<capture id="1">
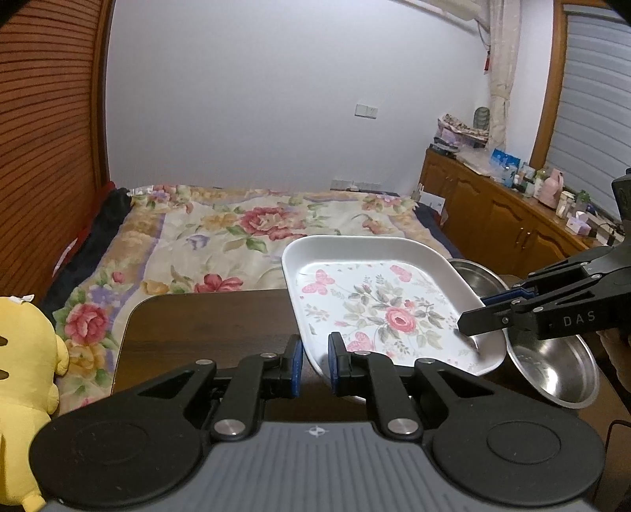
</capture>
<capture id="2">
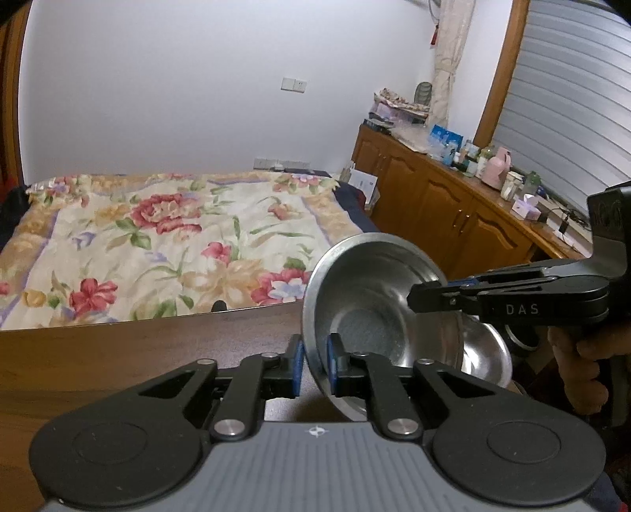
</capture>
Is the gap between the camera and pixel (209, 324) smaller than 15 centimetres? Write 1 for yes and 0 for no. 0
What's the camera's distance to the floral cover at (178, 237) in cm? 81.3 centimetres.
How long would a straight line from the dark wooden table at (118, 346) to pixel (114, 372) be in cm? 3.0 centimetres.
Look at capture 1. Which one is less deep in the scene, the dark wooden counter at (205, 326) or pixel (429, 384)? Pixel (429, 384).
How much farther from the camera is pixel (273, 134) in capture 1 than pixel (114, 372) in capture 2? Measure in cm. 164.2 centimetres.
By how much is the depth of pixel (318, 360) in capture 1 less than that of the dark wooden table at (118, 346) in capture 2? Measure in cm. 7.7 centimetres.
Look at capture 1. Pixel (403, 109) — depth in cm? 192.0 centimetres.
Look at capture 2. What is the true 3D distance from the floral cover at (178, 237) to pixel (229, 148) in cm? 125.0 centimetres.
